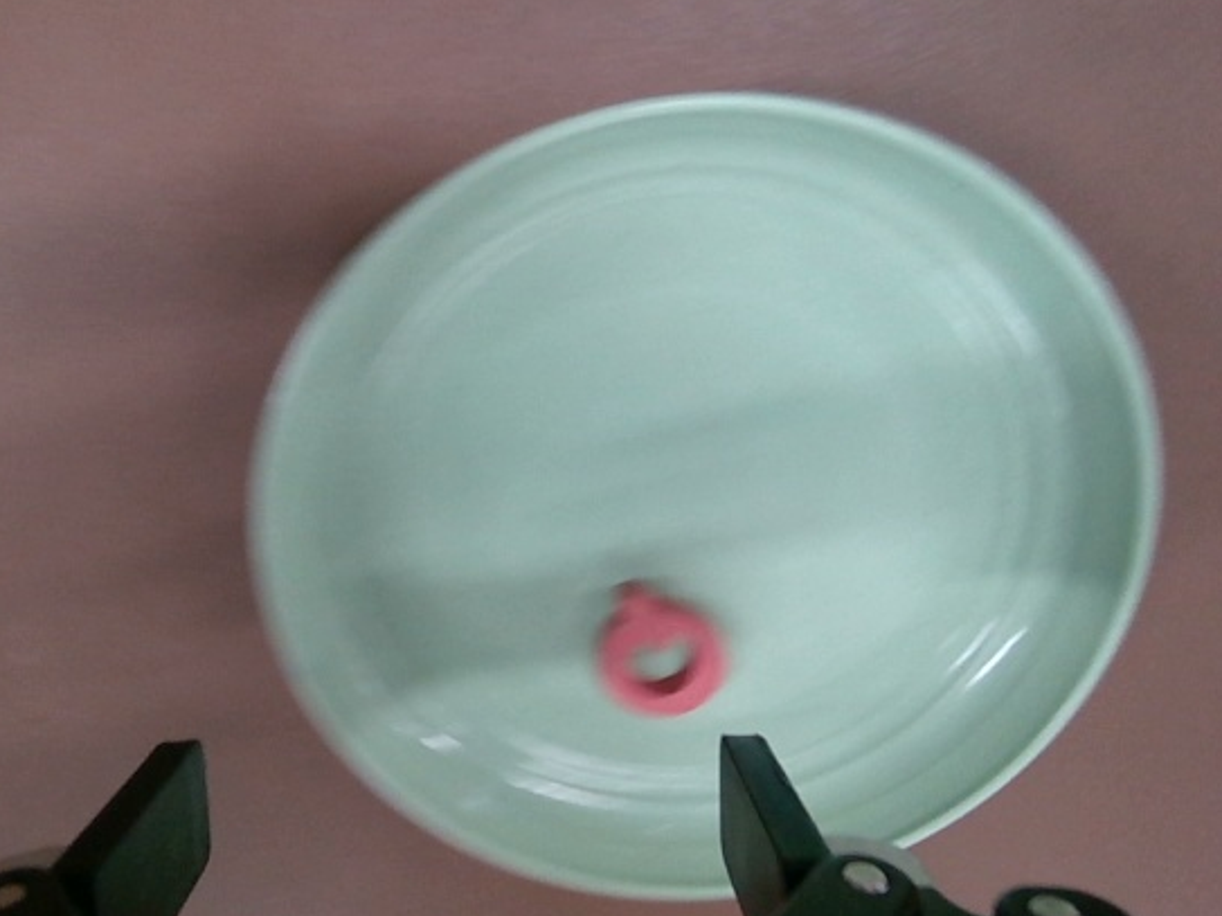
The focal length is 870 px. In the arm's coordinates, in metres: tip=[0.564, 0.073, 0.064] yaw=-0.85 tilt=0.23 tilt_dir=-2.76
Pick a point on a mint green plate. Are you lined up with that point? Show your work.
Mint green plate: pixel (757, 354)
Spot straight below the gripper: (494, 586)
Offset right in the image ≈ 0.062 m
Offset up in the image ≈ 0.061 m
Image right, in the arm's axes = (cos(yaw), sin(yaw)) = (cos(-0.85), sin(-0.85)) = (0.660, -0.751)
Image up, in the arm's axes = (-sin(yaw), cos(yaw)) = (0.751, 0.660)
Move = offset right · image right + offset up · image up = 0.062 · (0.660, -0.751) + 0.061 · (0.751, 0.660) = (0.087, -0.006) m
Target = tip + move = (0.564, 0.073) + (0.087, -0.006) = (0.651, 0.067) m
Distance to move = √(0.087² + (-0.006)²) = 0.087 m
Lined up (within 0.02 m)? 0.087 ≥ 0.02, so no
